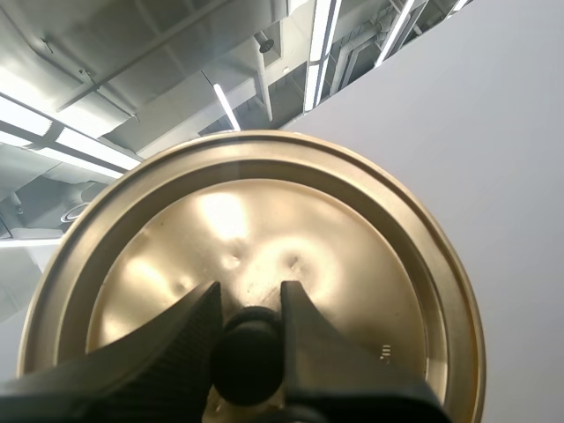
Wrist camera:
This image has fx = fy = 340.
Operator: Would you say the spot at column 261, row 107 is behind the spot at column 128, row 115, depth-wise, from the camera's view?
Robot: yep
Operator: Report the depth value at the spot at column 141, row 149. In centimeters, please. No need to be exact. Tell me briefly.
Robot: I'd estimate 31 cm.
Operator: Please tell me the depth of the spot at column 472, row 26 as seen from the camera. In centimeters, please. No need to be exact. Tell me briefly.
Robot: It's 21 cm away.
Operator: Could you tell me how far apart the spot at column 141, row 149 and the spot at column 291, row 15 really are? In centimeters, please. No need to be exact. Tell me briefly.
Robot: About 18 cm.
